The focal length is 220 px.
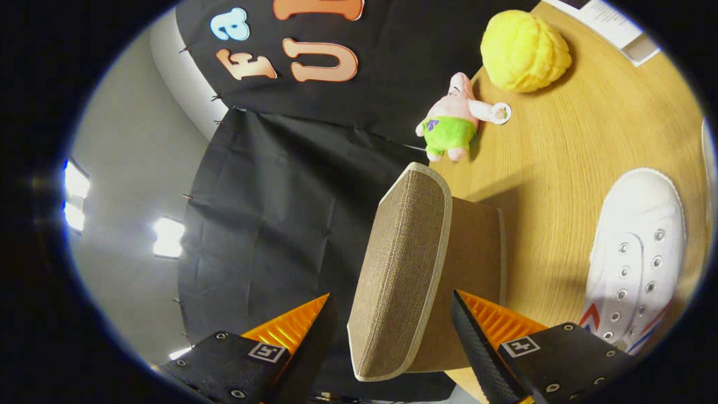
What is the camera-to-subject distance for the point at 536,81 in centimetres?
18.4

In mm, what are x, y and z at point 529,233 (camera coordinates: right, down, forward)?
(210, 46, 220)

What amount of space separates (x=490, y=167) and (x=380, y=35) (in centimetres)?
58.5

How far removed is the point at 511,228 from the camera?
261mm

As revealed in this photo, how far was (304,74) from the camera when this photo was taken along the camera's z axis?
82.7 cm

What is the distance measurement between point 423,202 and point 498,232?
16.3 centimetres

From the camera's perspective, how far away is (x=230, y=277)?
999 millimetres

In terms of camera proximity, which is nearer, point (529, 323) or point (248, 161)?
point (529, 323)

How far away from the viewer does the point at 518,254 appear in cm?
22.8

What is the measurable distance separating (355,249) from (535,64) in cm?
101.8

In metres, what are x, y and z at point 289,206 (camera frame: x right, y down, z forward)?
(-0.353, 0.023, 1.093)

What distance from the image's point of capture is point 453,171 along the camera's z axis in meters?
0.544

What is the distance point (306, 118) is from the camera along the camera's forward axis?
121.0 centimetres

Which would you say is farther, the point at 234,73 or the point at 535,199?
the point at 234,73

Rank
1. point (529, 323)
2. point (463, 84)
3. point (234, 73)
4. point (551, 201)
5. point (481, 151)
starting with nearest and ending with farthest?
point (529, 323)
point (551, 201)
point (481, 151)
point (463, 84)
point (234, 73)

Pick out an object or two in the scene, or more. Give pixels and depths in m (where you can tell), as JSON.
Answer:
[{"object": "box lid", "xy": [400, 269], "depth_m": 0.164}, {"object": "plush", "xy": [452, 121], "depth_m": 0.403}, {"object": "yellow ball", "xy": [524, 49]}, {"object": "white shoe", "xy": [637, 255]}]

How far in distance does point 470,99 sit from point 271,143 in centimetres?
107.9

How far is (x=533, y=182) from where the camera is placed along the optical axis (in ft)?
0.757
